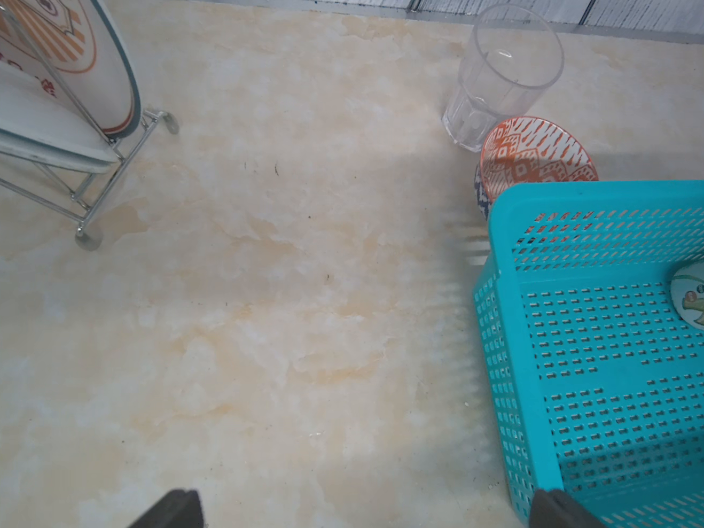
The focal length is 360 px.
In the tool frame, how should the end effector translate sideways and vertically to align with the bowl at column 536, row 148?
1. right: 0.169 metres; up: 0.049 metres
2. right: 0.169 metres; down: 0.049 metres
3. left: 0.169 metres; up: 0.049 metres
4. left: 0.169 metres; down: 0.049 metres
1
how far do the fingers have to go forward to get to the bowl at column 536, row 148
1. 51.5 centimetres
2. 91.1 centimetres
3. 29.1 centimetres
3
